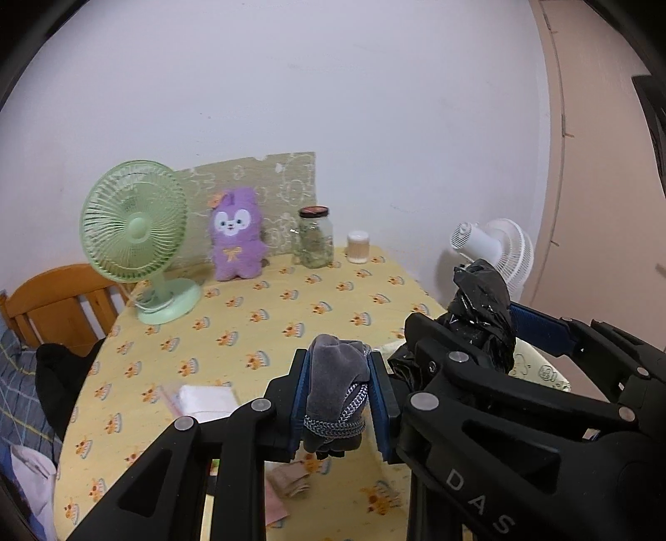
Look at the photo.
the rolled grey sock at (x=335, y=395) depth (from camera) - 3.7in
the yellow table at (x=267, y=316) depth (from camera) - 18.2in
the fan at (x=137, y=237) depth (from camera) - 12.5in
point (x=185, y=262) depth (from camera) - 25.0in
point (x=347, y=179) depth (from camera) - 25.7in
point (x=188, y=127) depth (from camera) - 18.2in
